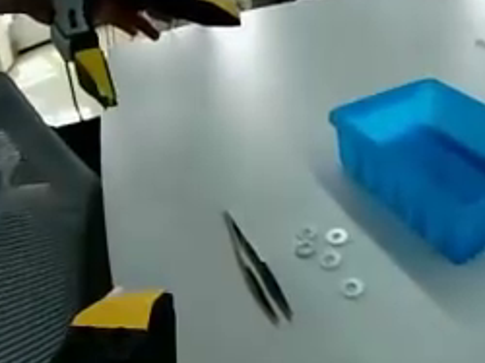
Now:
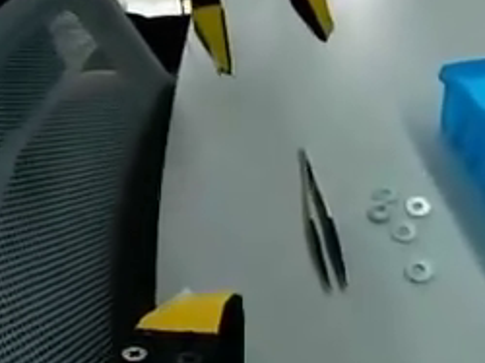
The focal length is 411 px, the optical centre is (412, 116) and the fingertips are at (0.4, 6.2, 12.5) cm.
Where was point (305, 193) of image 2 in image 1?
[236, 247]
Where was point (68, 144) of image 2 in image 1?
[20, 250]
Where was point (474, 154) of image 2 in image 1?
[376, 181]
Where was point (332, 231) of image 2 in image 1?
[268, 273]
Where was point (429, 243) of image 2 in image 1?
[354, 264]
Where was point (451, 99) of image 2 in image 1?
[344, 139]
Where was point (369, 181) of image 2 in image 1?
[290, 225]
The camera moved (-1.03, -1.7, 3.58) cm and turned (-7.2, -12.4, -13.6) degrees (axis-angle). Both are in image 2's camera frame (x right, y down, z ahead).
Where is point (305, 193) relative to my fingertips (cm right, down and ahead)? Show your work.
Match in image 1: (236, 247)
Lens distortion: too large to triangulate
Depth: about 26.7 cm
Right of the camera: about -7.2 cm
Down from the camera: about 5.2 cm
From the fingertips = (right, down, depth) - fingertips = (-7.2, 5.2, 26.7) - (0.4, 6.2, 12.5) = (-7.6, -1.0, 14.2) cm
Between the fingers? no
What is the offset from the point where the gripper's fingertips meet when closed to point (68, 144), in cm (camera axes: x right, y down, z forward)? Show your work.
Match in image 1: (20, 250)
Lens distortion: too large to triangulate
Depth: about 20.4 cm
Right of the camera: about -23.1 cm
Down from the camera: about 1.9 cm
From the fingertips = (right, down, depth) - fingertips = (-23.1, 1.9, 20.4) - (0.4, 6.2, 12.5) = (-23.5, -4.3, 7.9) cm
Between the fingers? no
